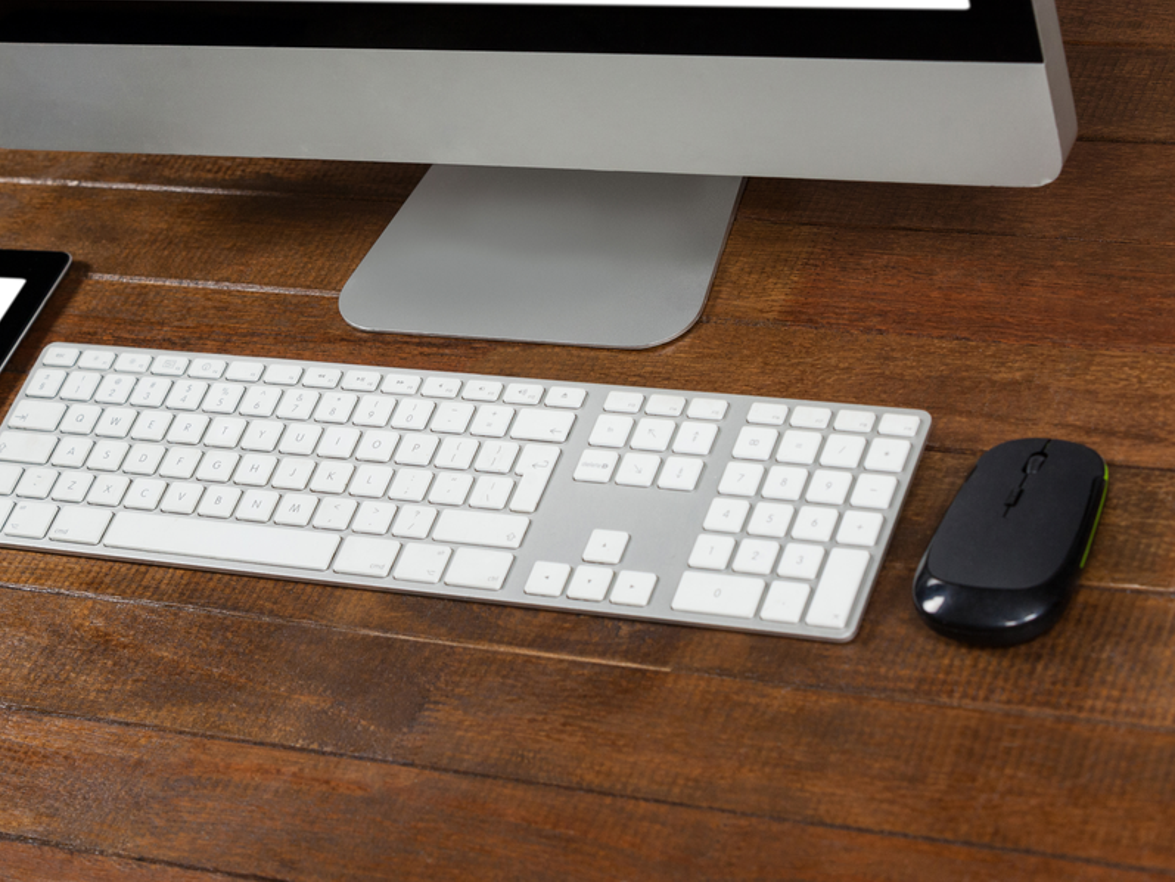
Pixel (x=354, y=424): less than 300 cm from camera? Yes.
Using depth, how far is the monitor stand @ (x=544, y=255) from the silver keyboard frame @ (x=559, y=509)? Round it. It comes to 20 cm.
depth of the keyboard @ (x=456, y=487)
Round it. 108 cm from the camera.
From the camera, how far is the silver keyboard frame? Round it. 106 cm from the camera.
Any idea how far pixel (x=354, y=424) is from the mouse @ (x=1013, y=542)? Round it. I get 32 cm.
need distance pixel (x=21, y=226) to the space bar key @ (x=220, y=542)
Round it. They're about 34 cm apart.
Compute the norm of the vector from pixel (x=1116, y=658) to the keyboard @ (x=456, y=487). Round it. Somewhere around 30 cm.
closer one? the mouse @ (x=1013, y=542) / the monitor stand That would be the mouse.
